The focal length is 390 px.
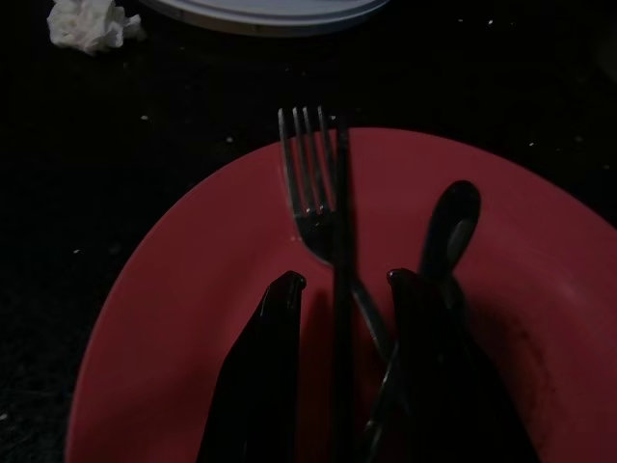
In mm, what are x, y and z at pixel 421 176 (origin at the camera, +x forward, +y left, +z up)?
(169, -47, 24)

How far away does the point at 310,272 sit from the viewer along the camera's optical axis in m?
0.15

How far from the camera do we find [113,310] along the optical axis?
0.11 m

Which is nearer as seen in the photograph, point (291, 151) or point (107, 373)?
point (107, 373)

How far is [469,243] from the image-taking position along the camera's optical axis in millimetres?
160

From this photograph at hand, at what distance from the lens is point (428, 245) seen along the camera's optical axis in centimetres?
15.5

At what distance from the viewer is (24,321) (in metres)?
0.13

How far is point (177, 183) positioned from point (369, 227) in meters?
0.08

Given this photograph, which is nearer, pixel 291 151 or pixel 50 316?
pixel 50 316

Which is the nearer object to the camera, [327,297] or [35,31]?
[327,297]

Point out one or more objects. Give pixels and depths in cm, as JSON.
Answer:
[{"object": "fork", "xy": [314, 194], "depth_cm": 15.9}, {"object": "crumpled tissue", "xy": [92, 24], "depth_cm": 19.9}, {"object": "dark spoon", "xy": [454, 227], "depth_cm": 15.7}]

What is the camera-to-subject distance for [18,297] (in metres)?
0.14

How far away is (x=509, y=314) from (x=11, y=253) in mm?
189

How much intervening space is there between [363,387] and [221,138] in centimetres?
12.9

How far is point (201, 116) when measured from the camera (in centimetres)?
19.4

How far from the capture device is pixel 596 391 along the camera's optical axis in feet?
0.44

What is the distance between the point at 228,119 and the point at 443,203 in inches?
4.37

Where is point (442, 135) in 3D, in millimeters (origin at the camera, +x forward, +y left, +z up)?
(212, -70, 52)
